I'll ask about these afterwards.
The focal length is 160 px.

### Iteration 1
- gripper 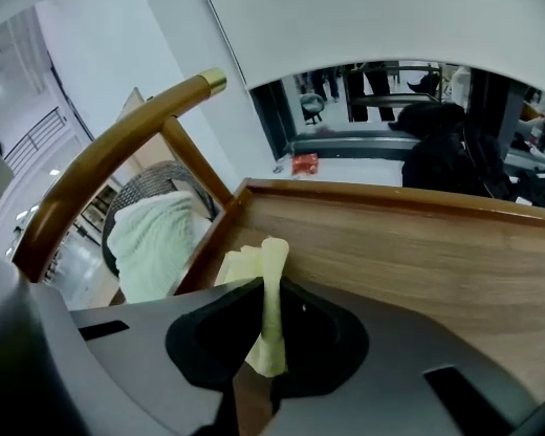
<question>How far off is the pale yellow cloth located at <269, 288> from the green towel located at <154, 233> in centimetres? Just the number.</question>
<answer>49.0</answer>

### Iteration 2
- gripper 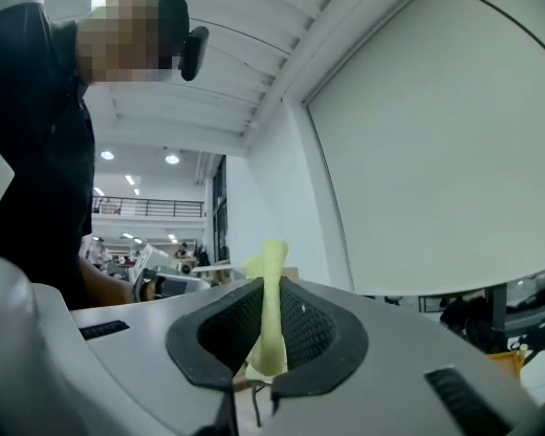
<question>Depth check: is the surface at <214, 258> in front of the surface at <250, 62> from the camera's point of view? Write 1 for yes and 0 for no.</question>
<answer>0</answer>
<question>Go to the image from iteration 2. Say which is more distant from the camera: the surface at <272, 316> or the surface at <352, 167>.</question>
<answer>surface at <352, 167></answer>
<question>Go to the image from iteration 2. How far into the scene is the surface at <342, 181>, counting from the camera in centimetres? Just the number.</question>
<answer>110.5</answer>
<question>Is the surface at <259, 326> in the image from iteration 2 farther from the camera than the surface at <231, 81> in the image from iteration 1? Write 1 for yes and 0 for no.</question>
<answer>0</answer>
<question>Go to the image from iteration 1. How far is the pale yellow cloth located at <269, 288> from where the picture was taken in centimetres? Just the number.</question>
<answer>10.5</answer>
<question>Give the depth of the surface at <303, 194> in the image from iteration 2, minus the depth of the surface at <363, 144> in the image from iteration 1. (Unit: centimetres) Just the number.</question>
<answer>65.9</answer>
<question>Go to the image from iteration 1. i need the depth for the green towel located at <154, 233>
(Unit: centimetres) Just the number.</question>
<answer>43.0</answer>
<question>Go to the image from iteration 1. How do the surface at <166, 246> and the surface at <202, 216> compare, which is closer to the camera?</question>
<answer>surface at <166, 246></answer>
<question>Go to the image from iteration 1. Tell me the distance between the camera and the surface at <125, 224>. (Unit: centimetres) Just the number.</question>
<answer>46.5</answer>
